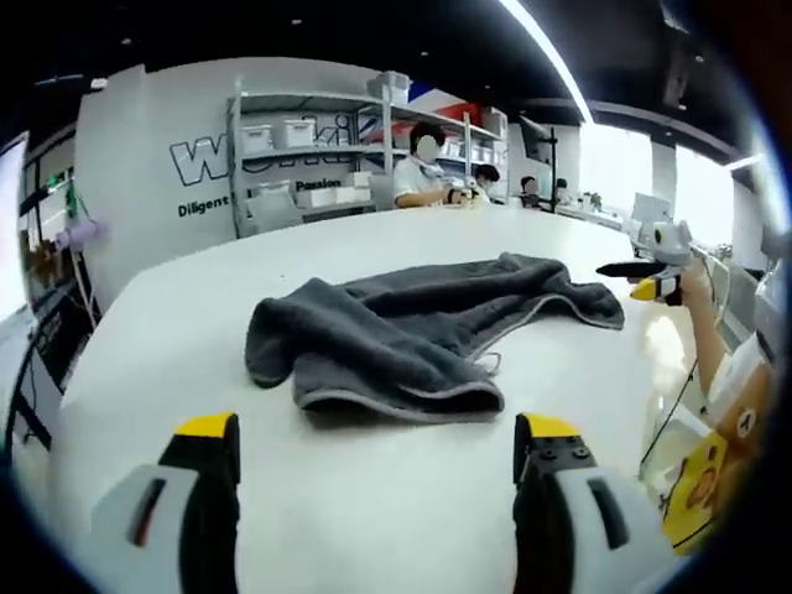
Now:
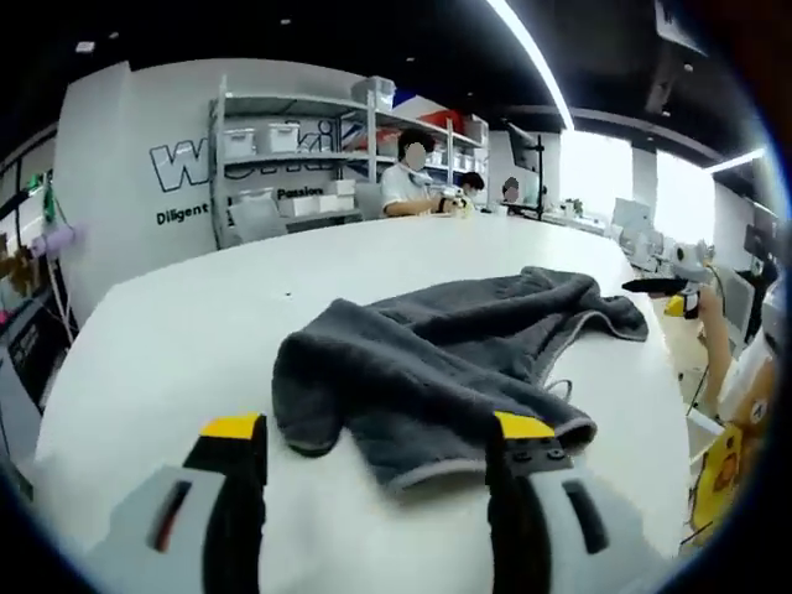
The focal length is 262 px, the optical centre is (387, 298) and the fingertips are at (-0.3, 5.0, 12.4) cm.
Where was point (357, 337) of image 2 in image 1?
[309, 302]
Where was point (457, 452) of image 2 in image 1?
[360, 388]
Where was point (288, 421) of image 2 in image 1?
[251, 359]
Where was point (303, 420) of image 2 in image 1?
[262, 359]
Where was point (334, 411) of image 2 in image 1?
[282, 355]
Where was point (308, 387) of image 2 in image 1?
[267, 337]
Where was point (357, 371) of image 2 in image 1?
[298, 326]
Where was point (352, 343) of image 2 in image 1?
[301, 306]
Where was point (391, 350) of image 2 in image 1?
[335, 315]
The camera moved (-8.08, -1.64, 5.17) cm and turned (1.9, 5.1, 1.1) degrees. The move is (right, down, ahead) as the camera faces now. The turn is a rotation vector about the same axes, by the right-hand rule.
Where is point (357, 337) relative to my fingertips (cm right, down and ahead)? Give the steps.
Match in image 1: (309, 302)
Lens distortion: small
Without the rotation = (309, 302) rotated by (-1.9, -5.1, -1.1) degrees = (283, 313)
Parallax in x = 283 - 357 = -74 px
Pixels from centre = 283 - 387 = -104 px
Depth = (focal length · move right - pixels from centre · move ahead) / parallax = (262 · (-8.08) - (-104) · 5.17) / (-74) = (-2116.96 - (-537.68)) / (-74) = -1579.28 / (-74) = 21.3 cm
Right of the camera = (x - centre x) · depth / focal length = (357 - 387) · 21.3 / 262 = -2.4 cm
Down from the camera = (y - centre y) · depth / focal length = (337 - 298) · 21.3 / 262 = 3.2 cm
Offset = (right, down, depth) - fingertips = (-2.4, 3.2, 21.3) - (-0.3, 5.0, 12.4) = (-2.1, -1.8, 8.9) cm
Between the fingers? no
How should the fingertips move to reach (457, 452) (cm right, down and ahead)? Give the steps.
Match in image 1: (360, 388)
Lens distortion: too large to triangulate
Depth by eye ≈ 13.3 cm
Right of the camera ≈ 4.2 cm
Down from the camera ≈ 9.3 cm
Offset = (right, down, depth) - fingertips = (4.2, 9.3, 13.3) - (-0.3, 5.0, 12.4) = (4.5, 4.3, 0.9) cm
Between the fingers? no
